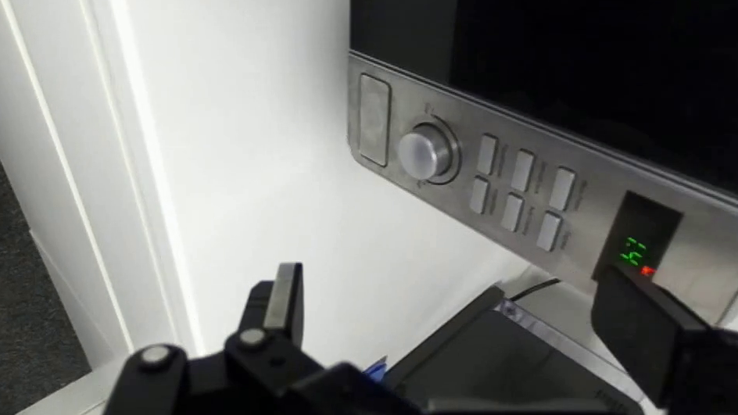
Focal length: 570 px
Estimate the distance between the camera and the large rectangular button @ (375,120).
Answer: 34.2 cm
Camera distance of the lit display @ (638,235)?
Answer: 24.5 cm
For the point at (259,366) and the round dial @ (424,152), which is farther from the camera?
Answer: The round dial @ (424,152)
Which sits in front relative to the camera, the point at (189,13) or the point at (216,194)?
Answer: The point at (189,13)
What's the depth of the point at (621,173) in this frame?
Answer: 24.0 cm
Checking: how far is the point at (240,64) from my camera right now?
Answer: 29.7 cm
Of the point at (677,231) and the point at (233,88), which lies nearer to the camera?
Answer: The point at (677,231)
